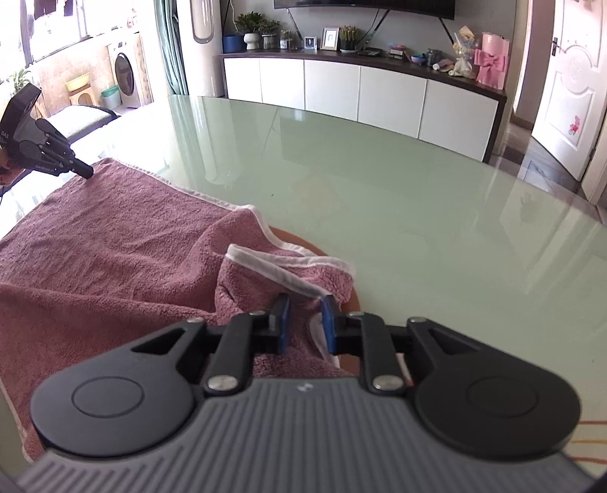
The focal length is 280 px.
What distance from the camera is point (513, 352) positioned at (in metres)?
0.154

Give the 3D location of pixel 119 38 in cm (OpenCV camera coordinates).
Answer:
(-189.4, -199.9, 184.7)

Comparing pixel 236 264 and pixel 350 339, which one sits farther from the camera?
pixel 236 264

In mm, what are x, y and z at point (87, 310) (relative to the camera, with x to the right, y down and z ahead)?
(-149, 51, 144)

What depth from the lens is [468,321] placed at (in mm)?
179

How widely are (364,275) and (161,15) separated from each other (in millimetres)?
2547

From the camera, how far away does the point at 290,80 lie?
157.7 cm

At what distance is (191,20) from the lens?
1.546 metres

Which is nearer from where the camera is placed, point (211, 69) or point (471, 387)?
point (471, 387)

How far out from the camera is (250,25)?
5.426ft

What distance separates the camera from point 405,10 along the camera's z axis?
109.6cm

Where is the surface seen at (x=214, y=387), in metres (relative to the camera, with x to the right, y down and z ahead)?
(-0.020, 0.034, 0.053)

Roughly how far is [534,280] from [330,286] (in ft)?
0.673

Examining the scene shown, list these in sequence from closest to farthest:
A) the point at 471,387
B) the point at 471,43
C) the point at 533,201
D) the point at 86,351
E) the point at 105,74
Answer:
1. the point at 471,387
2. the point at 86,351
3. the point at 533,201
4. the point at 471,43
5. the point at 105,74

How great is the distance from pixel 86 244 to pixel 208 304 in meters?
0.193

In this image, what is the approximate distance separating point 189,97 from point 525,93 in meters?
2.569

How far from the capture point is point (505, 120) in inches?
44.63

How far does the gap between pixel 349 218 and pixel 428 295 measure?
104 mm

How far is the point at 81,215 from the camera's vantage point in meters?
0.272

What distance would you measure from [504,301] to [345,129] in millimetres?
332

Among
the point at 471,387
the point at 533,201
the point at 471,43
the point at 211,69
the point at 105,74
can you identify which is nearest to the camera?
the point at 471,387

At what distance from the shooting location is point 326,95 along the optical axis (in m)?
1.507
